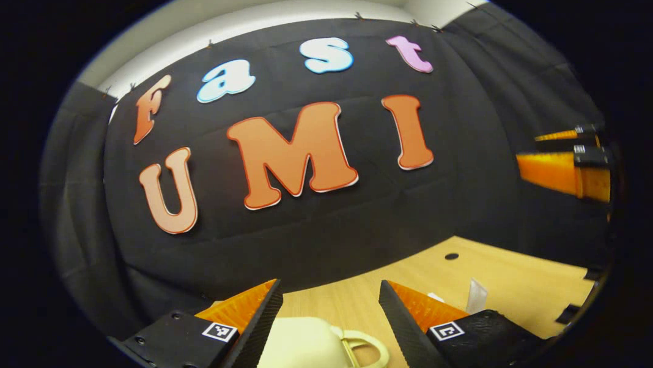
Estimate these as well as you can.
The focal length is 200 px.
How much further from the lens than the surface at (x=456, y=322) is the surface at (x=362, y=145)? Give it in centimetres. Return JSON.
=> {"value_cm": 59.6}
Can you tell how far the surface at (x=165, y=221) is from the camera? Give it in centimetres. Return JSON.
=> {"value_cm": 56.4}
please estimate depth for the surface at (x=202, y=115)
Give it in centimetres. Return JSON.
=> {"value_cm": 57.5}
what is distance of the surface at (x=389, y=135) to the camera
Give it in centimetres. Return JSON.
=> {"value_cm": 65.2}
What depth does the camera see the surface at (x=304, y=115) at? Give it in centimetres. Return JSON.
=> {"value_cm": 61.1}
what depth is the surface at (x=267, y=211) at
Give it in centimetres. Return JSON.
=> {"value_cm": 61.9}
